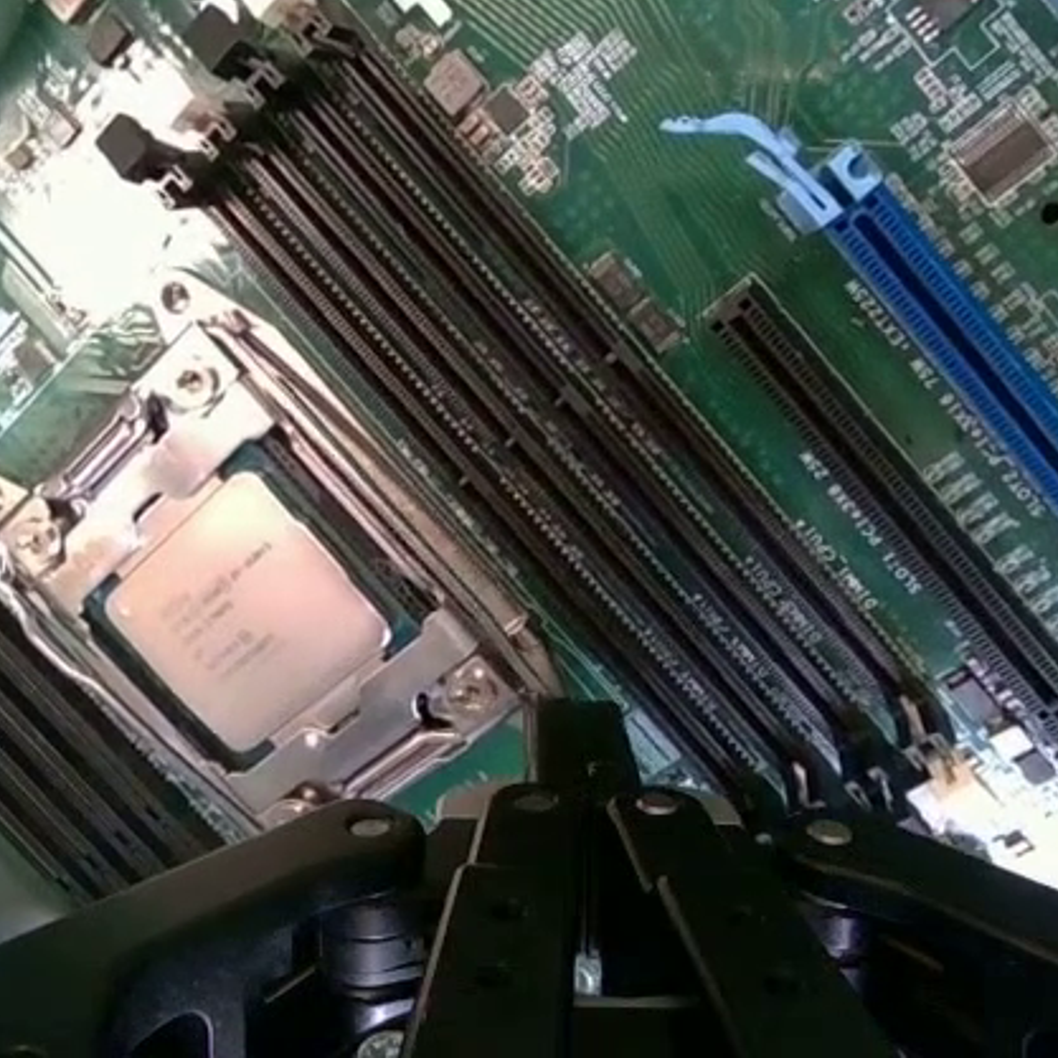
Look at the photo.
Guess how far the metal-framed socket at (115, 478) is from the lens. Not visible? Then just say "absent".
Answer:
~17.3 cm
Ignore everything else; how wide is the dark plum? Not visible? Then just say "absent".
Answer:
absent
Find the cpu. Give the pixel, then the depth in cm. Not visible? Then just say "absent".
Answer:
(249, 617), 17.3 cm
